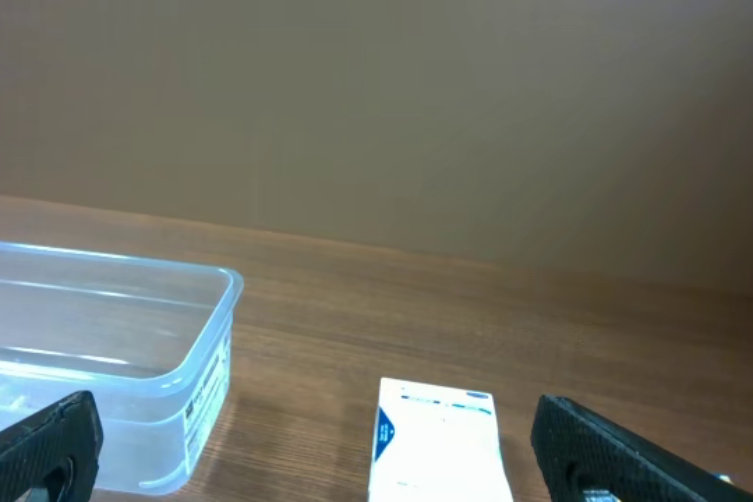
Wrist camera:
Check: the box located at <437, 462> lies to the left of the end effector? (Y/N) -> N
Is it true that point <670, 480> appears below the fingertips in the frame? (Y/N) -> Y
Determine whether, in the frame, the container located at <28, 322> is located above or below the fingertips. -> above
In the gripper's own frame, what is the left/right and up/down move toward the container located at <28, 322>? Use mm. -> 252 mm to the left, 139 mm down
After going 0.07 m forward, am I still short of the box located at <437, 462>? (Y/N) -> Y
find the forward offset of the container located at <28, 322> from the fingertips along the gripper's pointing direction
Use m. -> 0.24 m
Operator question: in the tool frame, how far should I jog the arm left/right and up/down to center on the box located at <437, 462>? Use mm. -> 62 mm to the right, 151 mm down
